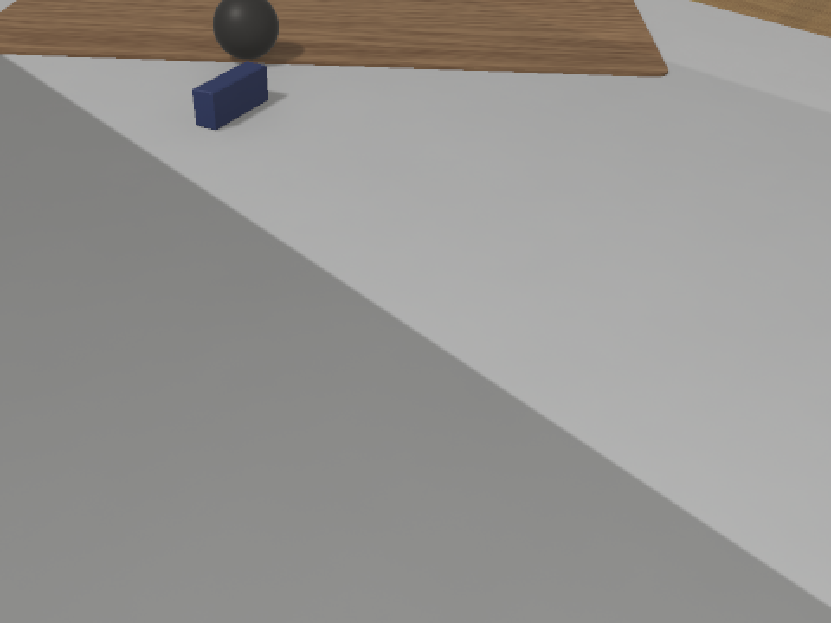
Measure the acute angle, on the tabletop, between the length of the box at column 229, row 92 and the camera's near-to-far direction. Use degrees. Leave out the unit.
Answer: 26
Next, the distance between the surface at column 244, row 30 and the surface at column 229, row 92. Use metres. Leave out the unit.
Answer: 0.082
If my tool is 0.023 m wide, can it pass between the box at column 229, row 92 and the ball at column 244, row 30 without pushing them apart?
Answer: Yes.
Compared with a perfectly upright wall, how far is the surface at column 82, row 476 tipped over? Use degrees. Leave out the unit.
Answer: 90
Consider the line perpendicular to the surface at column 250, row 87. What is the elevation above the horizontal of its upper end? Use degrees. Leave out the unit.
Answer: 0
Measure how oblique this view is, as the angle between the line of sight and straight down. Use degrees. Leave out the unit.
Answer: 55
